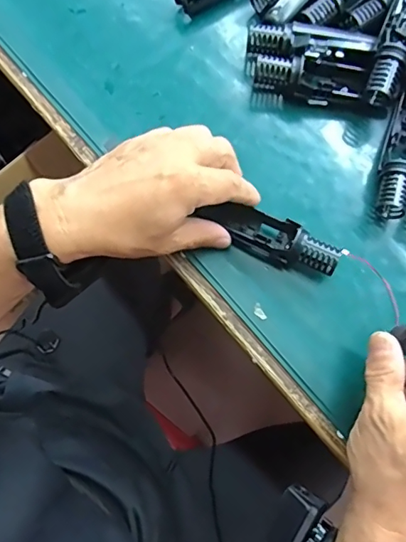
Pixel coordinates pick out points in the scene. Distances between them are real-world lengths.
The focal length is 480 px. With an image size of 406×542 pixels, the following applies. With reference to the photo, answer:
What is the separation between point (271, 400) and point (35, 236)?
30.23 inches

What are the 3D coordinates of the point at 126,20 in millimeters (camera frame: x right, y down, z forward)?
(-68, -223, 453)

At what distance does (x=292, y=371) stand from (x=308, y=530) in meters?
0.12

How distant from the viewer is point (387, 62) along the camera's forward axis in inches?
15.41

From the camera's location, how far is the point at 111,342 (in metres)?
0.59

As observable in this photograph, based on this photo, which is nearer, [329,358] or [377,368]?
[377,368]

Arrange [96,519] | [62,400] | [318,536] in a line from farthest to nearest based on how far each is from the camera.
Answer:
[62,400] → [96,519] → [318,536]

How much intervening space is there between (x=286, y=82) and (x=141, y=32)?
140mm

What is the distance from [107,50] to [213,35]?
0.320ft

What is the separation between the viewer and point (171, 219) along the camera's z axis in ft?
1.08

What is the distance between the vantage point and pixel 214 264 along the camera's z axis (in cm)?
39.5

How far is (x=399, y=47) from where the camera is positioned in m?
0.39

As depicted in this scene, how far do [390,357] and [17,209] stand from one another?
0.26 metres

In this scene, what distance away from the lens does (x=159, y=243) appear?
13.42 inches

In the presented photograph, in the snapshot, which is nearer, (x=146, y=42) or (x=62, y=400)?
(x=146, y=42)

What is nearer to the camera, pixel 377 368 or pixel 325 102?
pixel 377 368

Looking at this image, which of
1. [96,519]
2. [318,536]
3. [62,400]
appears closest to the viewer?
[318,536]

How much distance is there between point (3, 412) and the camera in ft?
1.69

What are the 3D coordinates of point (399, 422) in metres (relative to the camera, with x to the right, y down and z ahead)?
(0.121, 0.093, 0.284)

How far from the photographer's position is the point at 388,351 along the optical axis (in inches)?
12.23

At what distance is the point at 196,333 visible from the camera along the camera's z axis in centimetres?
109.2

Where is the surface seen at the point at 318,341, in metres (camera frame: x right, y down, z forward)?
(0.092, 0.056, 0.374)

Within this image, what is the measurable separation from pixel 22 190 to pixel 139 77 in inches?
6.91
